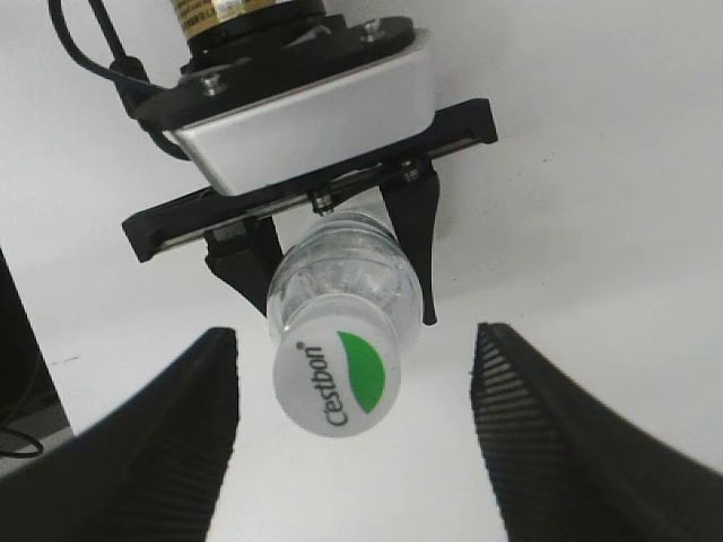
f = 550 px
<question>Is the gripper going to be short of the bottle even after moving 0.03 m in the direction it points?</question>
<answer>No.</answer>
